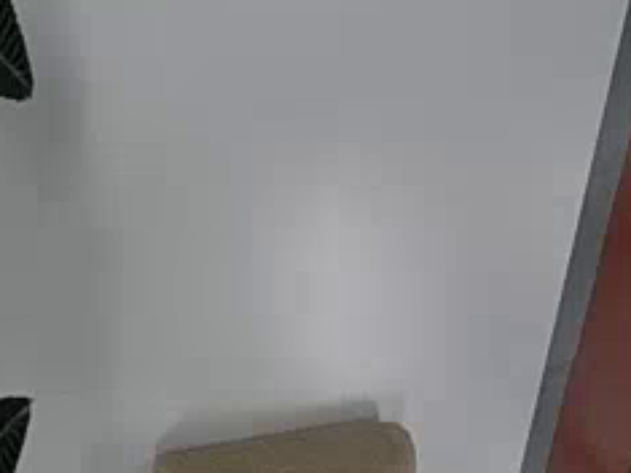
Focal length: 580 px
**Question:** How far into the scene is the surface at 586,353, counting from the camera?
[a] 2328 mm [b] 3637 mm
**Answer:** a

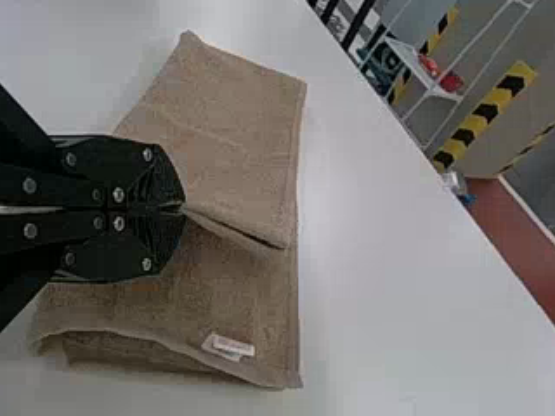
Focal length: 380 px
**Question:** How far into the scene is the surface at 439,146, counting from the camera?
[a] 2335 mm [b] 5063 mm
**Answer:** a

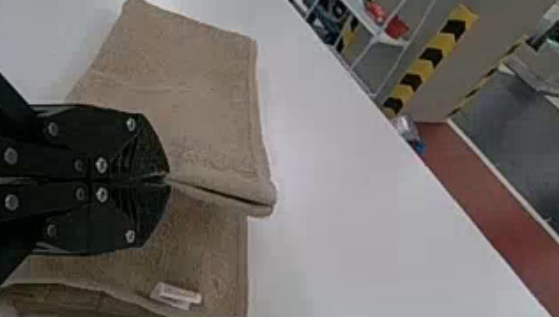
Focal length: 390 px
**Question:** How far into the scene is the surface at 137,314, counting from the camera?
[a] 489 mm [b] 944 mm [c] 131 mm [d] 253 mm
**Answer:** d

